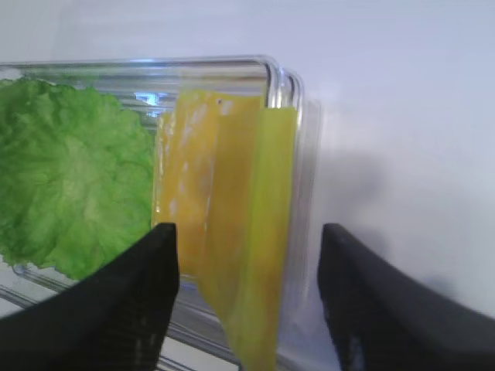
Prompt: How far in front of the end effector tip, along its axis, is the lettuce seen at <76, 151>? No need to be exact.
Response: The lettuce seen at <76, 151> is 13 cm ahead.

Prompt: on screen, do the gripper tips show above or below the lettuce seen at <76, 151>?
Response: The gripper tips appear below the lettuce seen at <76, 151> in the image.

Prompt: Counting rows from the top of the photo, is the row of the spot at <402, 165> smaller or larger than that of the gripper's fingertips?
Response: The row number is smaller for the spot at <402, 165>.

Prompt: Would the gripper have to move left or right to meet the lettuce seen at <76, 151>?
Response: I'd say left.

